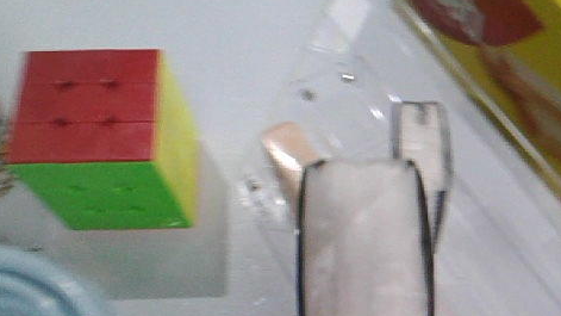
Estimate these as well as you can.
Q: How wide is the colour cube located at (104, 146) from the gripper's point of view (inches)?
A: 5.0 inches.
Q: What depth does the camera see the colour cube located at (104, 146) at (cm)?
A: 35.3 centimetres.
